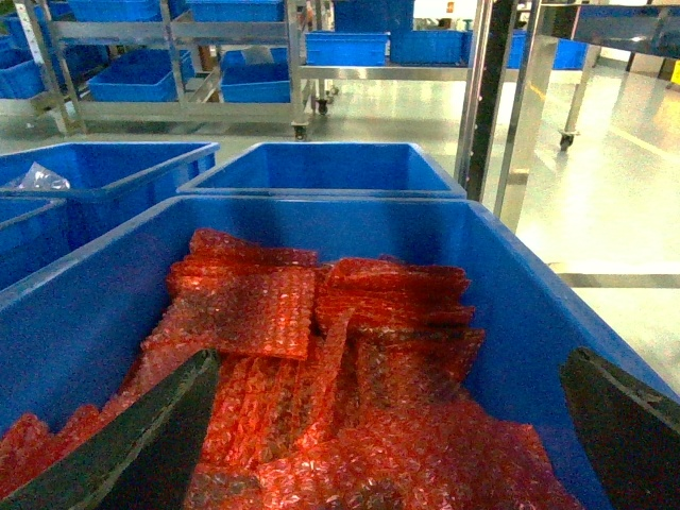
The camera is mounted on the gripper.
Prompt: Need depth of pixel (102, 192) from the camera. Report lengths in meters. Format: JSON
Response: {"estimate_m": 0.515}

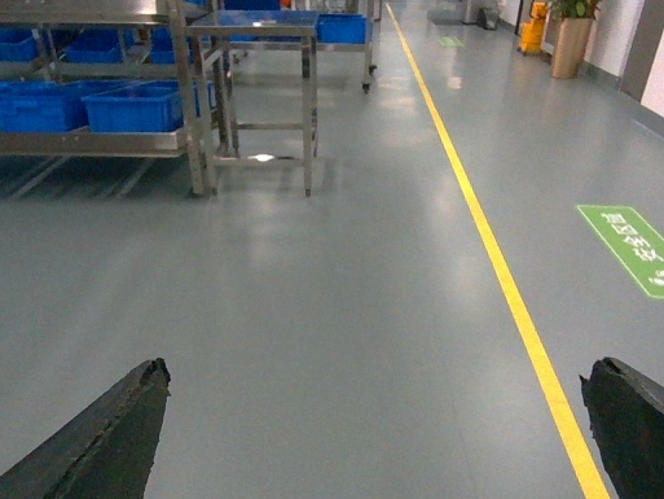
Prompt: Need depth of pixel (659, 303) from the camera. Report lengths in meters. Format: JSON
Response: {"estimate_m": 1.807}

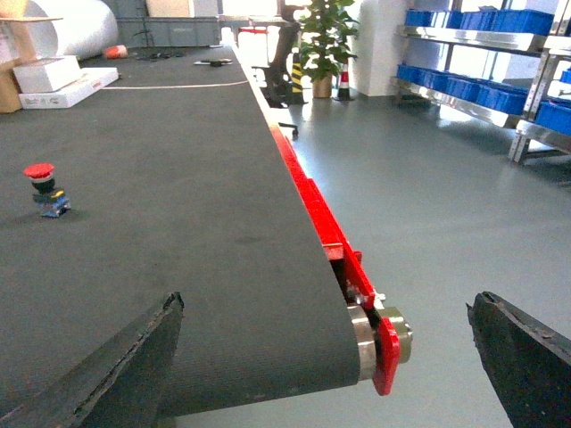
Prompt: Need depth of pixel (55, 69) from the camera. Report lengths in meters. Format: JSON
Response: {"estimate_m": 1.165}

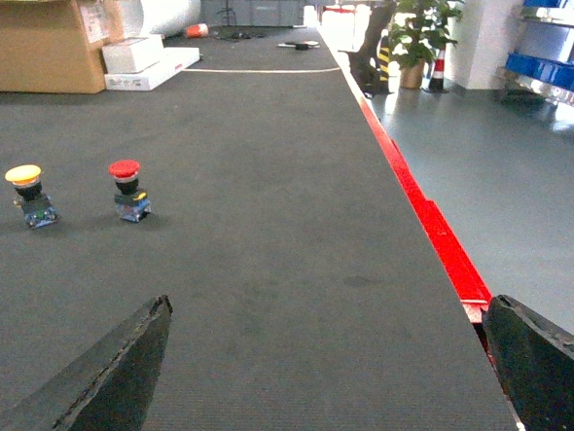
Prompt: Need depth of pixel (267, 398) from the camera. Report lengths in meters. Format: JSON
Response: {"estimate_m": 0.316}

